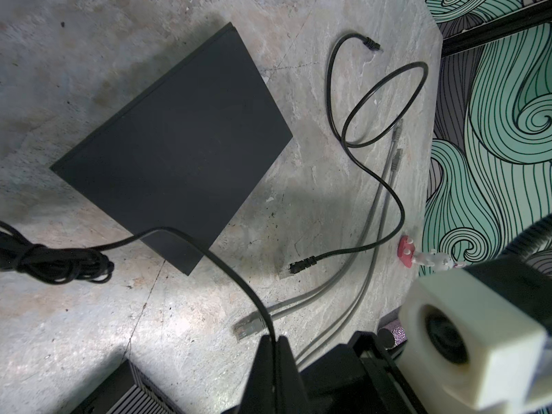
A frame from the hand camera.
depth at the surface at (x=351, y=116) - 32 cm
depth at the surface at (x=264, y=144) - 22 cm
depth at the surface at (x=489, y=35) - 59 cm
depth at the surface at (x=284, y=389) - 6 cm
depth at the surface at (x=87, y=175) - 13 cm
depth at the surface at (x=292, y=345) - 30 cm
